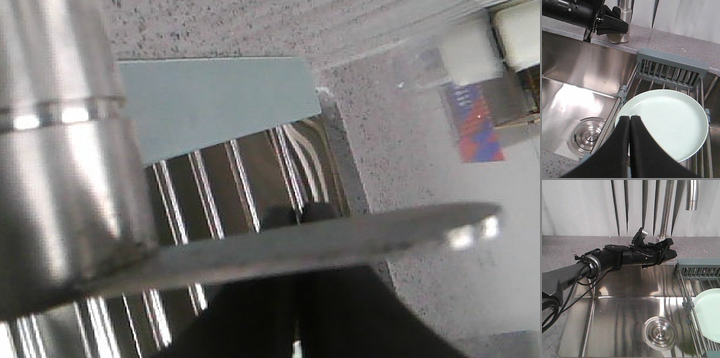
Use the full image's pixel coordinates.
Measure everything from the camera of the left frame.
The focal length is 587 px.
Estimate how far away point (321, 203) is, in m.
0.117
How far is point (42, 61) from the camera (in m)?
0.101
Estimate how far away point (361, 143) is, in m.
0.422
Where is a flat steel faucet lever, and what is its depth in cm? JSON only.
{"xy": [409, 233], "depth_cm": 7.5}
